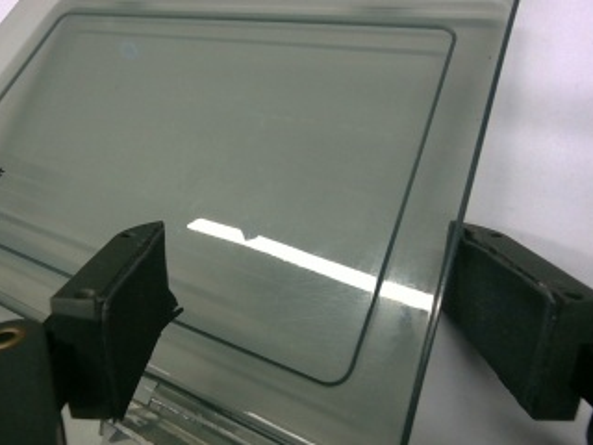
Question: Estimate how far from the lens the point at [345, 86] is.
Answer: 5.3in

Question: How much is the distance from the point at [345, 86] to the point at [97, 106]?
Answer: 4.1in

Question: What depth does the camera see the point at [4, 34] at?
Answer: 7.8in

Question: Give me the range from the camera to the point at [97, 106].
Answer: 6.4in

Question: How far back from the lens is the point at [199, 188]?
Answer: 5.3in

Question: Which is further off, the point at [555, 290] or the point at [93, 212]?
Answer: the point at [93, 212]

